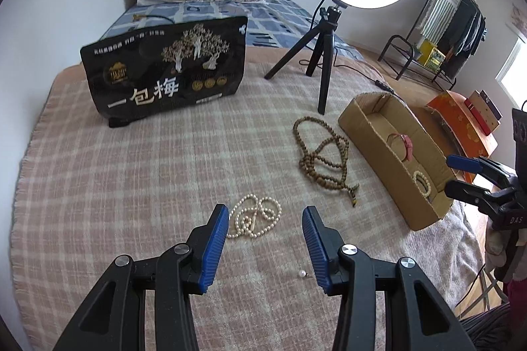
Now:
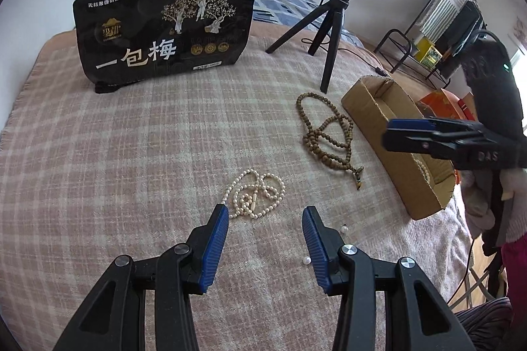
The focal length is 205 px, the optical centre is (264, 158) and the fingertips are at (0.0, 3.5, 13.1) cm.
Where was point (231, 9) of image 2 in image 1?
[225, 45]
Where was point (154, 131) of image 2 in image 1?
[164, 163]
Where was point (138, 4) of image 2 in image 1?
[139, 49]
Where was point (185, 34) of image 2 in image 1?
[185, 72]
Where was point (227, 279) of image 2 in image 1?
[230, 289]
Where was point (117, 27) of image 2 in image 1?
[123, 70]
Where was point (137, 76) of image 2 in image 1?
[146, 112]
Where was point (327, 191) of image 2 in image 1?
[322, 210]
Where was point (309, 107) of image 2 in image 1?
[305, 131]
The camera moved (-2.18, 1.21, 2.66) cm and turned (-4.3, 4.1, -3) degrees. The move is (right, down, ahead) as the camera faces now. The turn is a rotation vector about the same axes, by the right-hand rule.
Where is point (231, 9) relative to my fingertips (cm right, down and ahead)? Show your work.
Match in image 1: (225, 45)
Lens distortion: too large to triangulate
Estimated depth ≈ 21.8 cm
Right of the camera ≈ -4.3 cm
Down from the camera ≈ -19.8 cm
Offset = (right, down, depth) - fingertips = (-4.3, -19.8, 21.8) - (0.0, 3.5, 13.1) = (-4.3, -23.3, 8.7) cm
Between the fingers? no
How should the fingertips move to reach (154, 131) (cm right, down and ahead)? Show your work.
Match in image 1: (164, 163)
Lens distortion: too large to triangulate
Estimated depth ≈ 20.7 cm
Right of the camera ≈ -12.4 cm
Down from the camera ≈ -3.0 cm
Offset = (right, down, depth) - fingertips = (-12.4, -3.0, 20.7) - (0.0, 3.5, 13.1) = (-12.4, -6.5, 7.6) cm
Between the fingers? no
